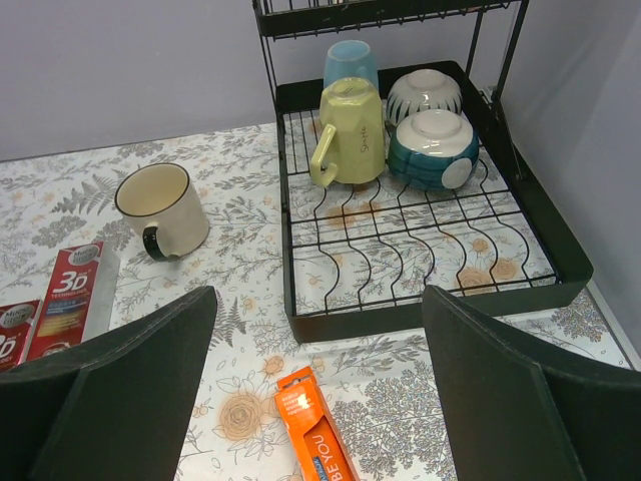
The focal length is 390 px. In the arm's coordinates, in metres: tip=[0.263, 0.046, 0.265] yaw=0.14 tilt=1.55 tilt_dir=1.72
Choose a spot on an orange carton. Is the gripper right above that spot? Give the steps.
Orange carton: at (312, 431)
Going straight down, the gripper lands at: (350, 447)
Offset right in the picture ~ -0.031 m
Offset up in the picture ~ 0.008 m
Picture right, in the arm's axes = (cos(yaw), sin(yaw)) = (cos(0.14), sin(0.14)) = (0.990, 0.140)
Picture up, in the arm's axes = (-sin(yaw), cos(yaw)) = (-0.140, 0.990)
Move = offset right * picture right + offset up * picture up = -0.031 * (0.990, 0.140) + 0.008 * (-0.140, 0.990) = (-0.032, 0.004) m
Target = tip + move = (0.263, 0.046) + (-0.032, 0.004) = (0.231, 0.050) m
Distance to move = sqrt((-0.032)**2 + 0.004**2) = 0.032 m
Lined up (within 0.02 m)? 0.032 >= 0.02, so no
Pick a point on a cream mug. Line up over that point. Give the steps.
Cream mug: at (156, 199)
Going straight down, the gripper lands at: (350, 447)
Offset right in the picture ~ -0.228 m
Offset up in the picture ~ 0.272 m
Picture right, in the arm's axes = (cos(yaw), sin(yaw)) = (cos(0.14), sin(0.14)) = (0.990, 0.140)
Picture up, in the arm's axes = (-sin(yaw), cos(yaw)) = (-0.140, 0.990)
Move = offset right * picture right + offset up * picture up = -0.228 * (0.990, 0.140) + 0.272 * (-0.140, 0.990) = (-0.264, 0.237) m
Target = tip + move = (0.263, 0.046) + (-0.264, 0.237) = (-0.001, 0.283) m
Distance to move = sqrt((-0.264)**2 + 0.237**2) = 0.355 m
Lined up to begin with (within 0.02 m)? 0.355 >= 0.02, so no
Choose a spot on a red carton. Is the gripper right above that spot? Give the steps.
Red carton: at (78, 301)
Going straight down, the gripper lands at: (350, 447)
Offset right in the picture ~ -0.291 m
Offset up in the picture ~ 0.141 m
Picture right, in the arm's axes = (cos(yaw), sin(yaw)) = (cos(0.14), sin(0.14)) = (0.990, 0.140)
Picture up, in the arm's axes = (-sin(yaw), cos(yaw)) = (-0.140, 0.990)
Move = offset right * picture right + offset up * picture up = -0.291 * (0.990, 0.140) + 0.141 * (-0.140, 0.990) = (-0.308, 0.099) m
Target = tip + move = (0.263, 0.046) + (-0.308, 0.099) = (-0.045, 0.145) m
Distance to move = sqrt((-0.308)**2 + 0.099**2) = 0.324 m
Lined up (within 0.02 m)? 0.324 >= 0.02, so no
